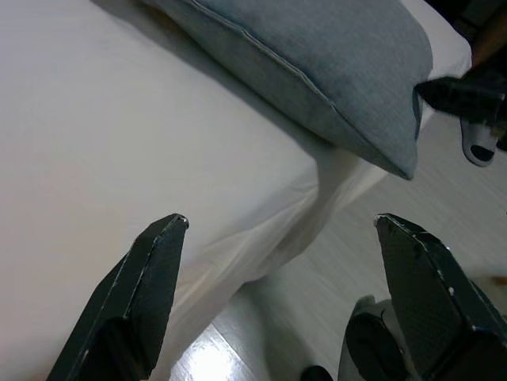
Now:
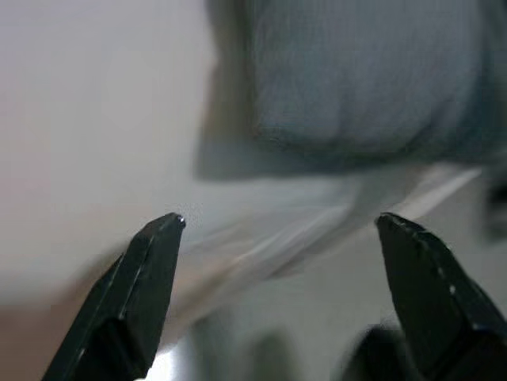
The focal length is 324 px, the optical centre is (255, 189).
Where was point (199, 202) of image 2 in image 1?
hidden
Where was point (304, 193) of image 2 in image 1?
[212, 230]
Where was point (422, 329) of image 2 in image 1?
on the gripper
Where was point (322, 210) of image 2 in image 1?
[238, 235]
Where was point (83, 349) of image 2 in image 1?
on the gripper
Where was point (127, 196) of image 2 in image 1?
[34, 315]
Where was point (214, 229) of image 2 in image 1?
hidden
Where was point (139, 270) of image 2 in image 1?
on the gripper
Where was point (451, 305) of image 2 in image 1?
on the gripper
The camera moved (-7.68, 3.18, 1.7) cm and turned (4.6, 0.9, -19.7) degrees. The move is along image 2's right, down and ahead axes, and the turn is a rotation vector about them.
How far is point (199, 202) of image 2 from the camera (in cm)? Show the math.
Match in image 1: hidden, so can't triangulate
Depth ≈ 16.3 cm
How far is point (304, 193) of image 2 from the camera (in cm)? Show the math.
Match in image 1: (212, 230)
Lens distortion: small
Without the rotation = (212, 230) rotated by (-4.6, -0.9, 19.7) degrees = (190, 238)
Shift in x = 190 - 304 = -114 px
Pixels from centre = 190 - 255 = -65 px
Depth = (focal length * move right - pixels from centre * move ahead) / shift = (324 * (-7.68) - (-65) * 1.7) / (-114) = (-2488.32 - (-110.5)) / (-114) = -2377.82 / (-114) = 20.9 cm
